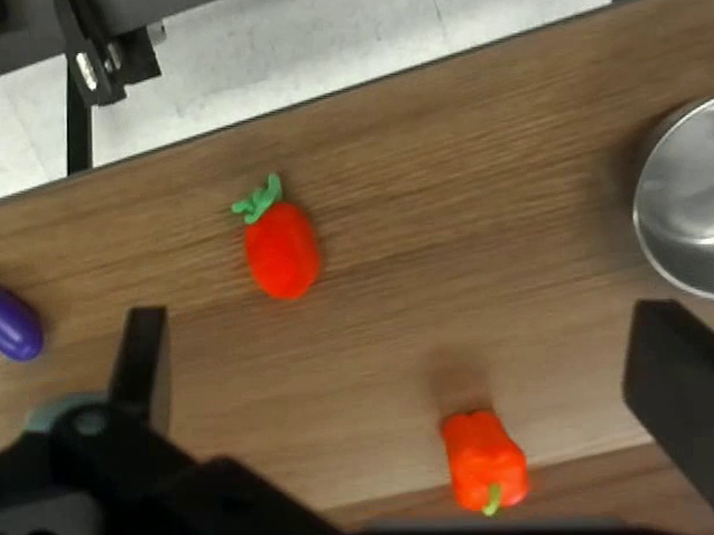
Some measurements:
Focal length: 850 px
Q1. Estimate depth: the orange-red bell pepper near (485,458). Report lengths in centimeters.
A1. I'd say 53.8 cm.

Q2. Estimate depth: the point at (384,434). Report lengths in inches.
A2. The depth is 23.5 in.

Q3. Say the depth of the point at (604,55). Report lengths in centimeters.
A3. Around 50.8 cm.

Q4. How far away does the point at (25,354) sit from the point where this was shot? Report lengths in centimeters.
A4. 52.5 cm, roughly.

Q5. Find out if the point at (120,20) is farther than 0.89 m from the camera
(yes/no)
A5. No.

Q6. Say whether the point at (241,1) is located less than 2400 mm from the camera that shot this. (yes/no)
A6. Yes.

